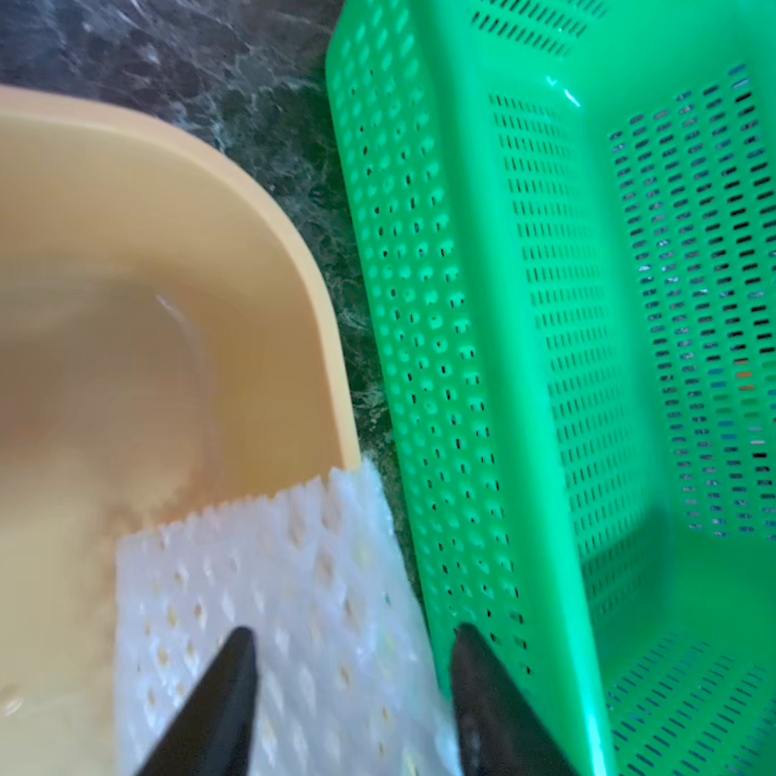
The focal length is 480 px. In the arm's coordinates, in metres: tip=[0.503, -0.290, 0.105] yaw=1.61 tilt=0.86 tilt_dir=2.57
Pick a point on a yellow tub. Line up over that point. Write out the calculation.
Yellow tub: pixel (4, 331)
Spot straight below the gripper: (218, 583)
Error right in the picture ≈ -0.065 m
Error up in the picture ≈ 0.070 m
Picture right, in the arm's axes = (cos(yaw), sin(yaw)) = (cos(1.61), sin(1.61)) = (-0.039, 0.999)
Picture up, in the arm's axes = (-sin(yaw), cos(yaw)) = (-0.999, -0.039)
Move = error right × picture right + error up × picture up = -0.065 × (-0.039, 0.999) + 0.070 × (-0.999, -0.039) = (-0.067, -0.068) m
Goal = tip + move = (0.503, -0.290) + (-0.067, -0.068) = (0.436, -0.358) m
Length of the move = √((-0.067)² + (-0.068)²) = 0.095 m
Lined up to begin with (within 0.02 m)? 0.095 ≥ 0.02, so no
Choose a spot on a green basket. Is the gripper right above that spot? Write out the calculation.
Green basket: pixel (646, 493)
Spot straight below the gripper: (218, 583)
Error right in the picture ≈ 0.267 m
Error up in the picture ≈ 0.024 m
Picture right, in the arm's axes = (cos(yaw), sin(yaw)) = (cos(1.61), sin(1.61)) = (-0.039, 0.999)
Picture up, in the arm's axes = (-sin(yaw), cos(yaw)) = (-0.999, -0.039)
Move = error right × picture right + error up × picture up = 0.267 × (-0.039, 0.999) + 0.024 × (-0.999, -0.039) = (-0.034, 0.266) m
Goal = tip + move = (0.503, -0.290) + (-0.034, 0.266) = (0.469, -0.024) m
Length of the move = √((-0.034)² + 0.266²) = 0.268 m
Lined up (within 0.02 m)? 0.268 ≥ 0.02, so no
